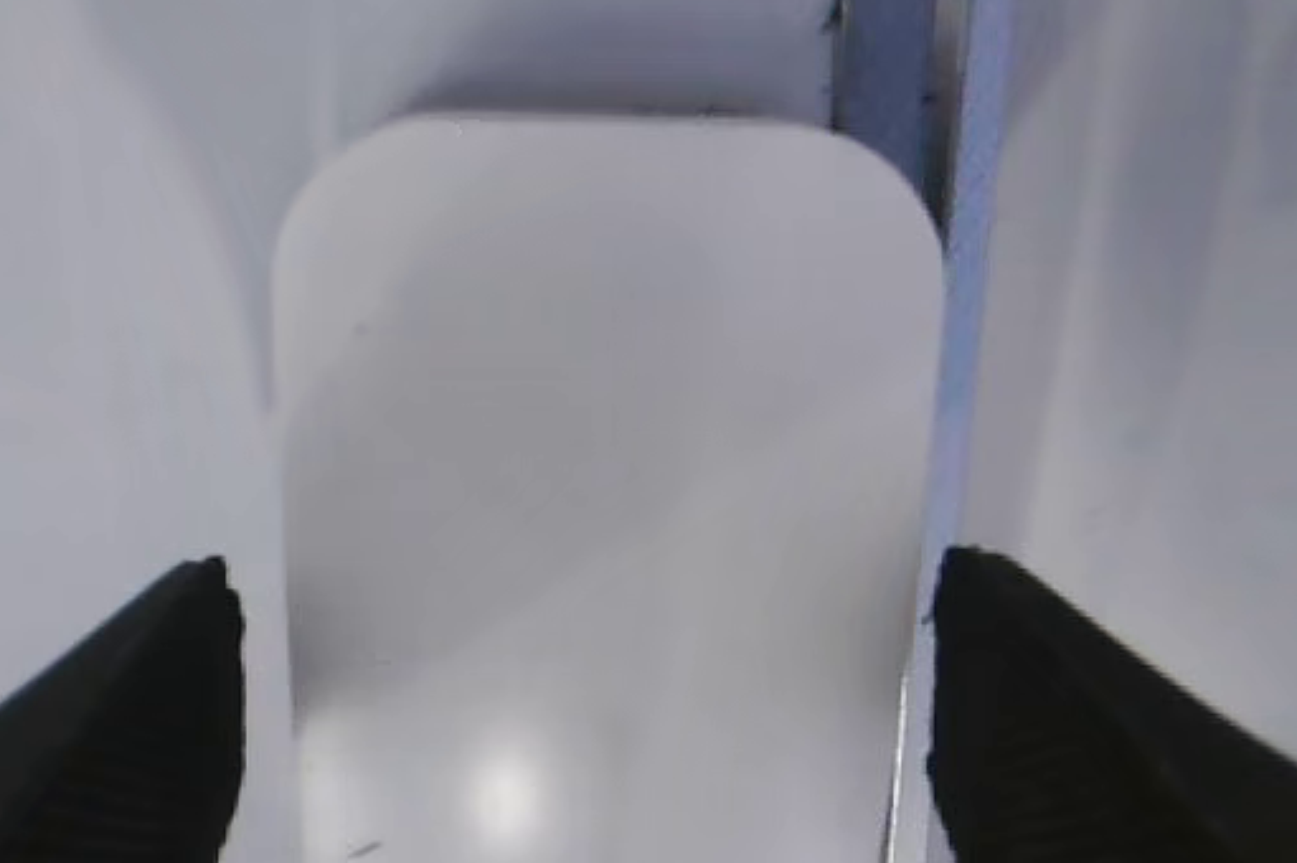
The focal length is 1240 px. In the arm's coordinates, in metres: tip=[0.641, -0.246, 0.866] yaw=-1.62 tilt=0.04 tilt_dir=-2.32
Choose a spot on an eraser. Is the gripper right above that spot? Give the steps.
Eraser: pixel (605, 501)
Where the gripper would land: (585, 635)
Gap right in the image ≈ 0.002 m
Gap up in the image ≈ 0.015 m
Image right, in the arm's axes = (cos(yaw), sin(yaw)) = (cos(-1.62), sin(-1.62)) = (-0.049, -0.999)
Image up, in the arm's axes = (-sin(yaw), cos(yaw)) = (0.999, -0.049)
Move = gap right × image right + gap up × image up = 0.002 × (-0.049, -0.999) + 0.015 × (0.999, -0.049) = (0.015, -0.003) m
New position = tip + move = (0.641, -0.246) + (0.015, -0.003) = (0.656, -0.249) m
Length of the move = √(0.015² + (-0.003)²) = 0.015 m
Lined up (within 0.02 m)? 0.015 < 0.02, so yes
